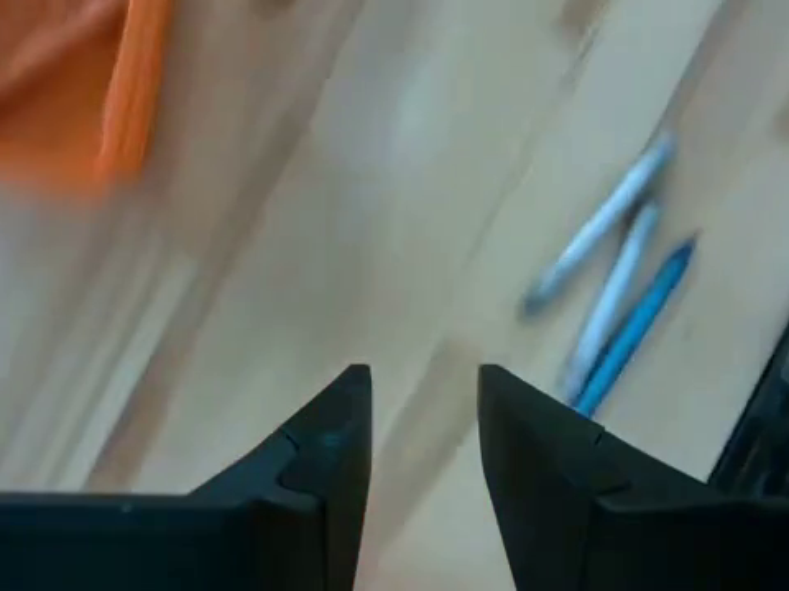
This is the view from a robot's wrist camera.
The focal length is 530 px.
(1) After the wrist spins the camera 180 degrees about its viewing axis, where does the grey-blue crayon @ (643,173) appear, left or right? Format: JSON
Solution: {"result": "left"}
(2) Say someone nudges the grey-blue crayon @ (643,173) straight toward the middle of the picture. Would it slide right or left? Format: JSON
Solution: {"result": "left"}
